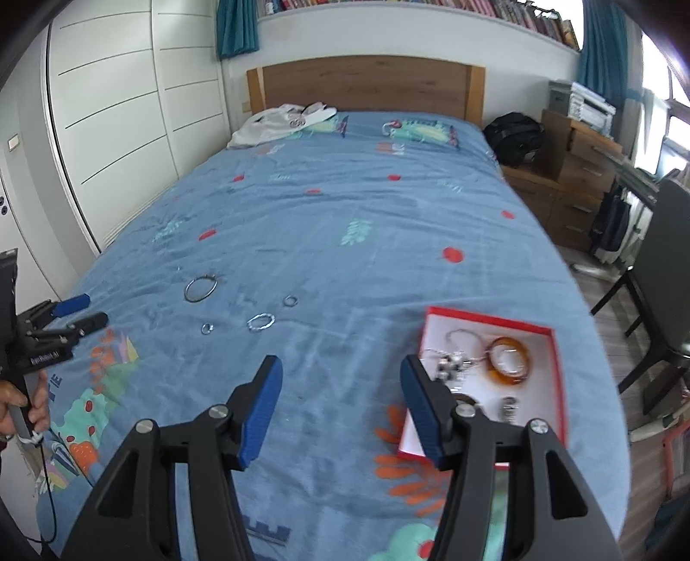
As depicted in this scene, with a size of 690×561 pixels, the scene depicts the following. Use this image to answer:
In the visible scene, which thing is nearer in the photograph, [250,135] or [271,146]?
[271,146]

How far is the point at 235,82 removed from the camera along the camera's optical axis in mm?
1390

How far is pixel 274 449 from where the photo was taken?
25.0 centimetres

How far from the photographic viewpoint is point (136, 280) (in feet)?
1.547

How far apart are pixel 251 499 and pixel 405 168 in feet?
3.017

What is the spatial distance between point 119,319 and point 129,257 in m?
0.247

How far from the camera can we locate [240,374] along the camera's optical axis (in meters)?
0.319

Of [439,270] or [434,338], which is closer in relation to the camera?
[434,338]

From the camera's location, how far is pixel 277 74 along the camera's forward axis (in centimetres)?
129.2

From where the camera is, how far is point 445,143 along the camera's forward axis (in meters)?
1.022

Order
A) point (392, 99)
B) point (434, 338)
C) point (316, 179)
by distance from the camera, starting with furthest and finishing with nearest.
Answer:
point (392, 99) > point (316, 179) > point (434, 338)

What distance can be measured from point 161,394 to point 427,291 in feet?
1.440

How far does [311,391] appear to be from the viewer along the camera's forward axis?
11.76 inches

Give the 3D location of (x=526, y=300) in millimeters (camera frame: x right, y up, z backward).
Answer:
(319, -17, -376)

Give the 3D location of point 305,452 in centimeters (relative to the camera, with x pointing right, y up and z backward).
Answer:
(-3.9, -17.5, -24.7)

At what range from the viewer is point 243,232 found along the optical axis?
0.558 m

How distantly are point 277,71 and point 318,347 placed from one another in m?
1.831

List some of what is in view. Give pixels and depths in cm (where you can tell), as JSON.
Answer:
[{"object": "loose bangle", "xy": [201, 289]}, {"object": "red box", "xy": [487, 319], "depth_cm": 32.9}, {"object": "amber bangle", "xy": [509, 360]}]
